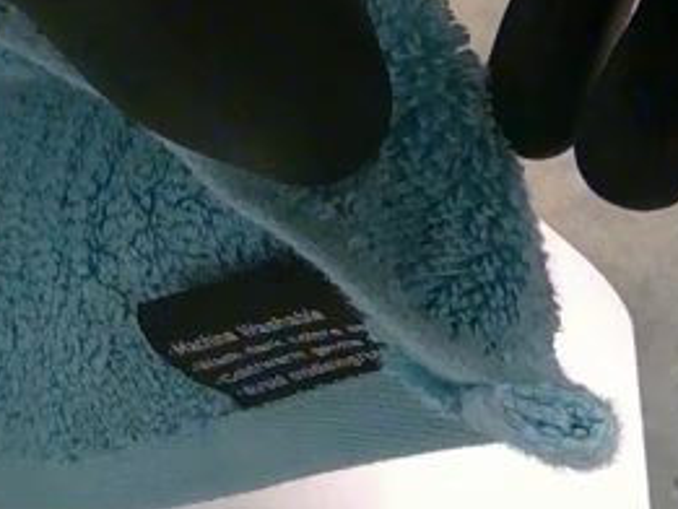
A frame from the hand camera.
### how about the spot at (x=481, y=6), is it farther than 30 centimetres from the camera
Yes.

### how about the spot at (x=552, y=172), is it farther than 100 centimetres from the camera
No.

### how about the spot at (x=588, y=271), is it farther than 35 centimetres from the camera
Yes.

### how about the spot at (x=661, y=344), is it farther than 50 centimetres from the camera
Yes.

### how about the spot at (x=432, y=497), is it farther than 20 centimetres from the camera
Yes.

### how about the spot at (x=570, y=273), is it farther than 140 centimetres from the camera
No.

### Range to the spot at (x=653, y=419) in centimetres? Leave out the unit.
74.1

